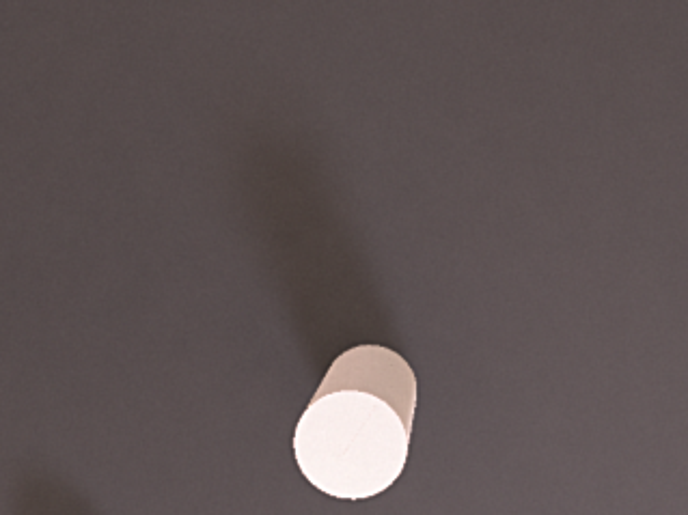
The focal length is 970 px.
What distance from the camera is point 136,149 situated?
0.215 meters

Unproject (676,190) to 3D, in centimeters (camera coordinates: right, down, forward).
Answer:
(7.0, -1.4, 20.2)

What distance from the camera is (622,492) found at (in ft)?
0.693

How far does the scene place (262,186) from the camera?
0.213m

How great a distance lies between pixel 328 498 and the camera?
21.9cm

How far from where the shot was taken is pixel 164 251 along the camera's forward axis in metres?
0.217

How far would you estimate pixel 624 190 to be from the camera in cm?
20.4

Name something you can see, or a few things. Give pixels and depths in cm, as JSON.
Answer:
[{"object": "cylinder", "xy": [359, 423], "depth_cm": 17.5}]

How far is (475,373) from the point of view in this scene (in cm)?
21.2

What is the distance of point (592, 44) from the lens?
0.660 ft
